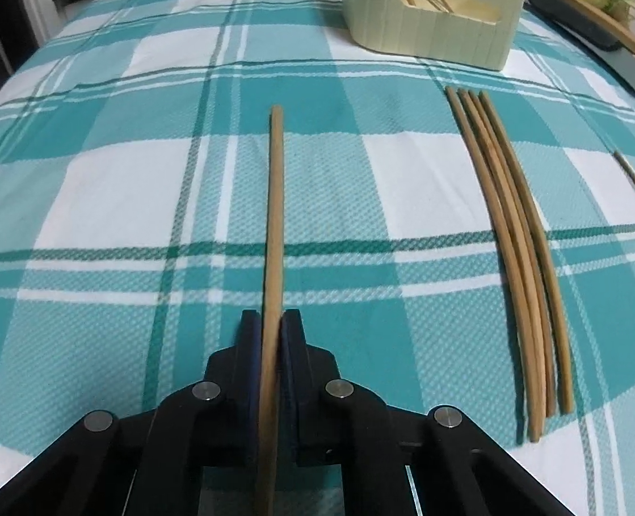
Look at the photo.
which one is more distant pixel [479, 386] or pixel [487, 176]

pixel [487, 176]

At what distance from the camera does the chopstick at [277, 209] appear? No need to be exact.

approx. 0.16m

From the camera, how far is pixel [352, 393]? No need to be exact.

approx. 0.08m

